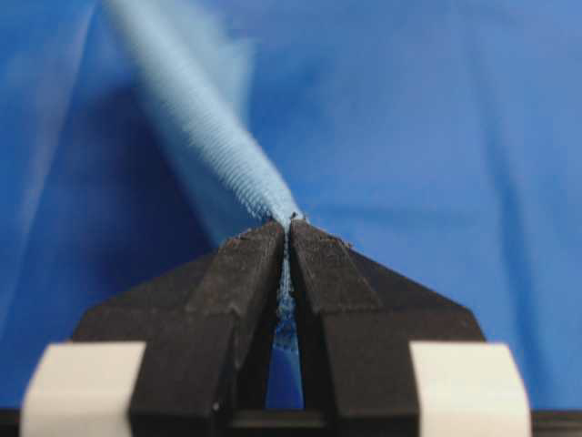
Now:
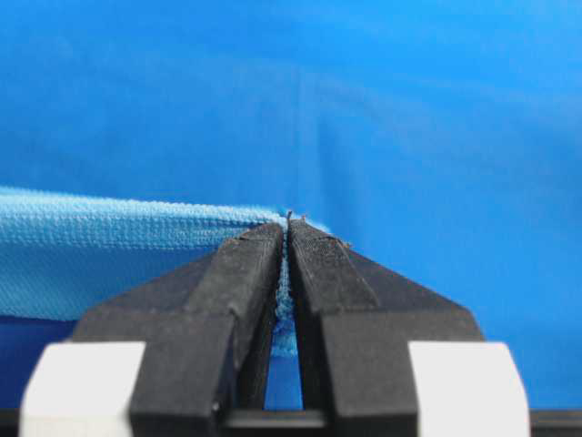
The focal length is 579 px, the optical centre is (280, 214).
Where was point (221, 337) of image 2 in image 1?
on the gripper
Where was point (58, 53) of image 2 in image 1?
out of view
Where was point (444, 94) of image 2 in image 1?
out of view
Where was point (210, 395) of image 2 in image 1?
on the gripper
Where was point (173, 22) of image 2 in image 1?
out of view
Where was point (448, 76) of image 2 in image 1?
out of view
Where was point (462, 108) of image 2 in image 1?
out of view
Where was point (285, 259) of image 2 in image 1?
moved
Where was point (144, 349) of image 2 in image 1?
on the gripper
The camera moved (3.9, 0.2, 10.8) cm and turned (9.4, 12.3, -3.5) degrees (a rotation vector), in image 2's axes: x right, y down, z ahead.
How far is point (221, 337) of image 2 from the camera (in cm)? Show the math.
Match in image 1: it moves with the camera, so can't triangulate
Estimated depth ≈ 8.8 cm
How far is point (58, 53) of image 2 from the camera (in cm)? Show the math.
Match in image 1: out of view, so can't triangulate
Estimated depth ≈ 33.1 cm
